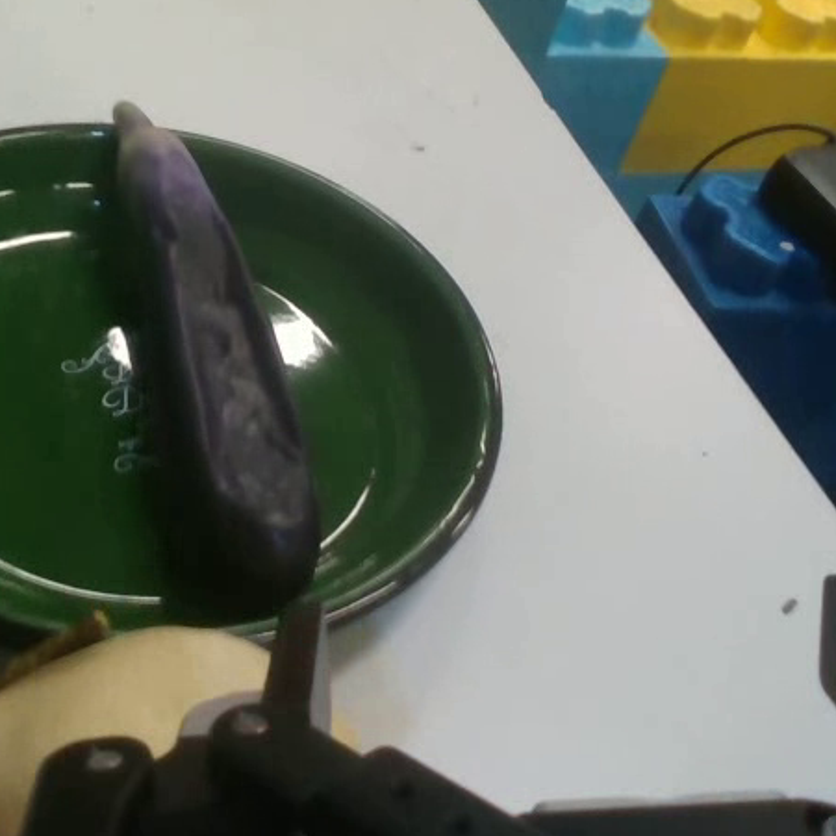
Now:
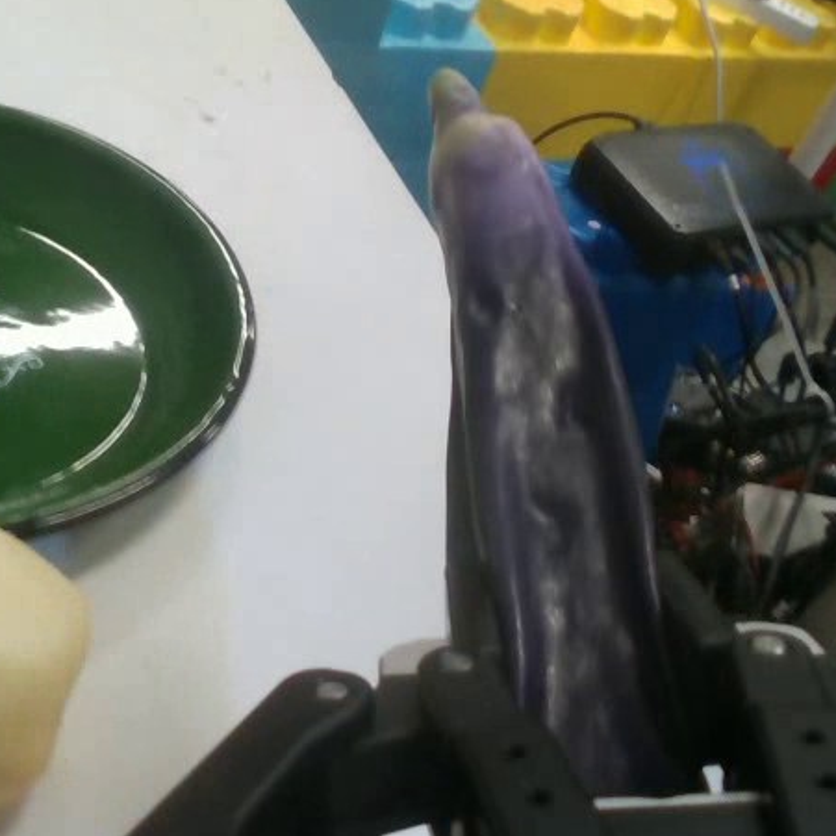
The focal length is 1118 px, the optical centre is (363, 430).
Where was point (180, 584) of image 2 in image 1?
[431, 693]
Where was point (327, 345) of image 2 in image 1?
[564, 406]
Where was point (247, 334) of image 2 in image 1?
[492, 404]
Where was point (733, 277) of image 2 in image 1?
out of view
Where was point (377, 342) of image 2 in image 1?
[618, 402]
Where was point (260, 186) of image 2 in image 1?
[478, 222]
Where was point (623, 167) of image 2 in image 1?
[819, 184]
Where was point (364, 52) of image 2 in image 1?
[538, 61]
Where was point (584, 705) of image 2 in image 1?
out of view
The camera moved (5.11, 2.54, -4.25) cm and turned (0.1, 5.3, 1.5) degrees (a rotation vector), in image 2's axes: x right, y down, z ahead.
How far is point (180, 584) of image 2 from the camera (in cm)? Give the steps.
Same point in image 1: (431, 693)
Lens distortion: small
Corrected for the turn = (431, 693) rotated by (-0.1, -5.3, -1.5) degrees = (334, 694)
Shift in x = 334 - 180 = 154 px
Pixels from centre = 334 - 363 = -29 px
Depth = (focal length * move right - pixels from centre * move ahead) / shift = (1118 * 5.11 - (-29) * (-4.25)) / 154 = (5712.98 - 123.25) / 154 = 5589.73 / 154 = 36.3 cm
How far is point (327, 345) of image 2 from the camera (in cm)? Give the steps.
Same point in image 1: (564, 406)
Lens distortion: small
Corrected for the turn = (564, 406) rotated by (-0.1, -5.3, -1.5) degrees = (458, 404)
Shift in x = 458 - 327 = 131 px
Pixels from centre = 458 - 363 = 95 px
Depth = (focal length * move right - pixels from centre * move ahead) / shift = (1118 * 5.11 - 95 * (-4.25)) / 131 = (5712.98 - (-403.75)) / 131 = 6116.73 / 131 = 46.7 cm
